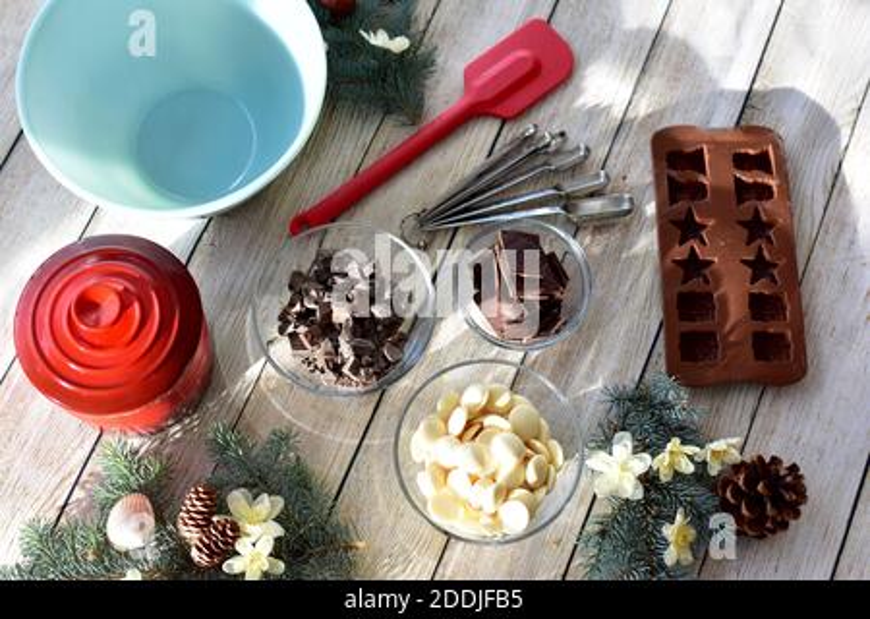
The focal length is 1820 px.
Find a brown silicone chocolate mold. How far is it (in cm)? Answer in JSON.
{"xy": [727, 256], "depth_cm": 141.2}
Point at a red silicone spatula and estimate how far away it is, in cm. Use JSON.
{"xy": [480, 97], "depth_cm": 144.0}
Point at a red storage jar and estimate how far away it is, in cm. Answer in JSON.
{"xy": [115, 333], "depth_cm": 128.9}
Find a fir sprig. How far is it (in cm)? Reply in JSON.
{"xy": [660, 503], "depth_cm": 135.4}
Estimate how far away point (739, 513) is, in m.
1.352
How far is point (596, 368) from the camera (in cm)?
140.5
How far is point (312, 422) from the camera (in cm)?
139.1
